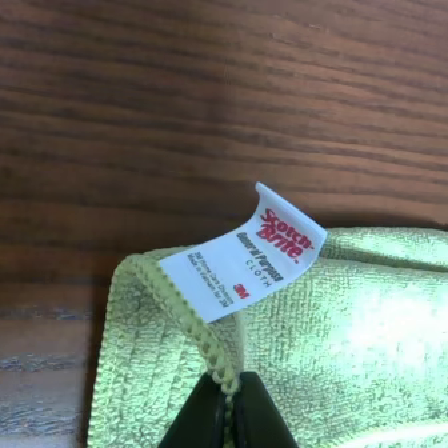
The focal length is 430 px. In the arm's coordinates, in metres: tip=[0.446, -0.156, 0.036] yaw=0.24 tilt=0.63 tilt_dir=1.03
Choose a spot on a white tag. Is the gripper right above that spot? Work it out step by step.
White tag: pixel (231, 271)
Going straight down, the gripper lands at: (165, 350)
Offset right in the image ~ 0.018 m
Offset up in the image ~ 0.023 m
Image right, in the arm's axes = (cos(yaw), sin(yaw)) = (cos(0.24), sin(0.24)) = (0.971, 0.238)
Image up, in the arm's axes = (-sin(yaw), cos(yaw)) = (-0.238, 0.971)
Move = offset right * image right + offset up * image up = 0.018 * (0.971, 0.238) + 0.023 * (-0.238, 0.971) = (0.012, 0.027) m
Goal = tip + move = (0.446, -0.156) + (0.012, 0.027) = (0.458, -0.129) m
Length of the move = sqrt(0.012**2 + 0.027**2) = 0.030 m
Lined up (within 0.02 m)? 0.030 >= 0.02, so no
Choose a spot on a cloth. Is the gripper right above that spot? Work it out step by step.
Cloth: pixel (447, 354)
Going straight down, the gripper lands at: (165, 350)
Offset right in the image ~ 0.119 m
Offset up in the image ~ -0.015 m
Image right, in the arm's axes = (cos(yaw), sin(yaw)) = (cos(0.24), sin(0.24)) = (0.971, 0.238)
Image up, in the arm's axes = (-sin(yaw), cos(yaw)) = (-0.238, 0.971)
Move = offset right * image right + offset up * image up = 0.119 * (0.971, 0.238) + (-0.015) * (-0.238, 0.971) = (0.119, 0.014) m
Goal = tip + move = (0.446, -0.156) + (0.119, 0.014) = (0.565, -0.142) m
Length of the move = sqrt(0.119**2 + 0.014**2) = 0.120 m
Lined up (within 0.02 m)? 0.120 >= 0.02, so no
